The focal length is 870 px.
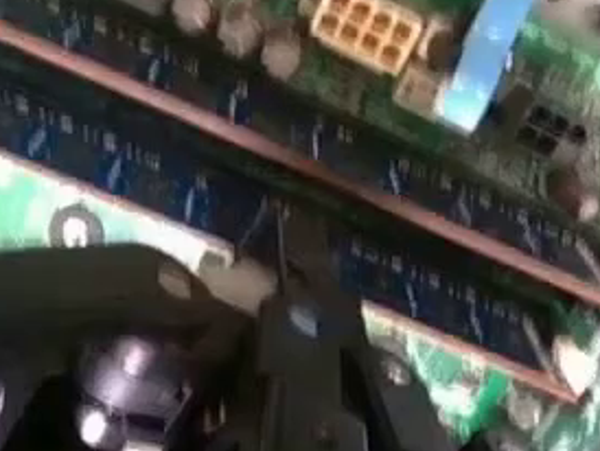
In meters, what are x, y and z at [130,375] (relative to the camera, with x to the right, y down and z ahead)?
(-0.021, 0.018, 0.105)

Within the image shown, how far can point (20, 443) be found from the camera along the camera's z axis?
97mm

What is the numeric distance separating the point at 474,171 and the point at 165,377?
0.330 feet

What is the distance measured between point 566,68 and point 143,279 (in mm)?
106

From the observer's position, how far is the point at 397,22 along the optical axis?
0.163 metres

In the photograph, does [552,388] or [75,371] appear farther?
[552,388]

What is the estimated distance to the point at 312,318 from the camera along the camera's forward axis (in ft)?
0.394

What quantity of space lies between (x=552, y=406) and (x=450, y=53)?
9.5cm

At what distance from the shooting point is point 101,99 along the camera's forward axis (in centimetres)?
16.9

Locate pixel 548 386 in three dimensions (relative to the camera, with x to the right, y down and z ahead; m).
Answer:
(0.050, 0.033, 0.174)

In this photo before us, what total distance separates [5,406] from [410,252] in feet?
0.352

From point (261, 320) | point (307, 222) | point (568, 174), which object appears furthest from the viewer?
point (568, 174)

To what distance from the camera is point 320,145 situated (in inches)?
6.28

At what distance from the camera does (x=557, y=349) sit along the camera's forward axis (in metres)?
0.186

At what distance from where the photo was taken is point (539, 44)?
0.173 m

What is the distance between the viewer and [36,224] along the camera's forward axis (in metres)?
0.187

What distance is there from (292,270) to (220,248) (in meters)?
0.028

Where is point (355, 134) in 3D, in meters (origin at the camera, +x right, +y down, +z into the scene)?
(0.011, -0.018, 0.173)

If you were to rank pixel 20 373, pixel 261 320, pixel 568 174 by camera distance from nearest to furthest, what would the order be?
pixel 20 373, pixel 261 320, pixel 568 174

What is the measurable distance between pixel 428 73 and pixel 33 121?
73mm

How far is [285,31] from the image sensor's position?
16.3cm

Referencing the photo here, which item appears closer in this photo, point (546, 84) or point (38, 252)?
point (38, 252)
